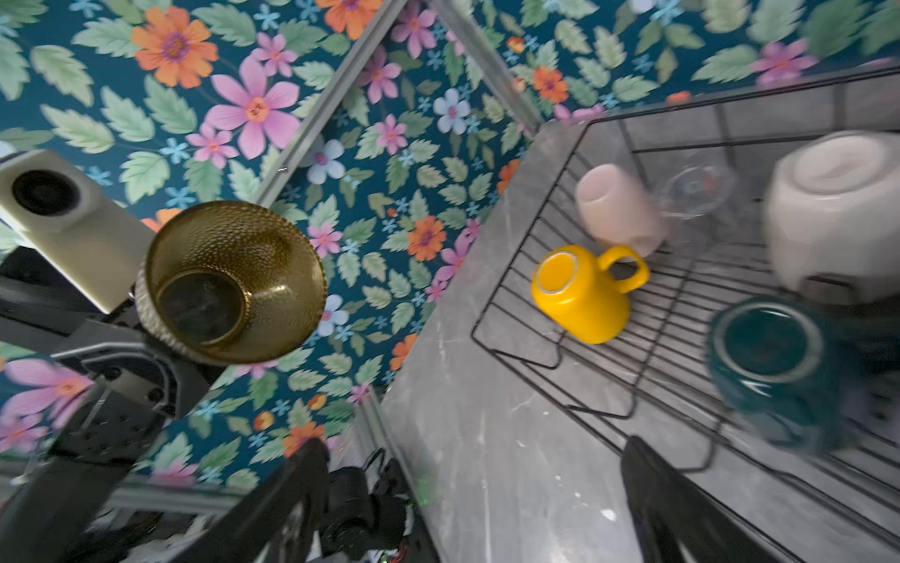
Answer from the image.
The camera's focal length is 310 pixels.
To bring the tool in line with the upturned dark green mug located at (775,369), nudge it right.
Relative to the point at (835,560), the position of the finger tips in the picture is higher.
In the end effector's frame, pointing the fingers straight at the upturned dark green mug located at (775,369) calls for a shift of 18 cm right and 4 cm down.
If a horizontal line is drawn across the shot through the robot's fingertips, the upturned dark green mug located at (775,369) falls above it.
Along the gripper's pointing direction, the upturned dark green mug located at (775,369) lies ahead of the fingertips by 8 cm.
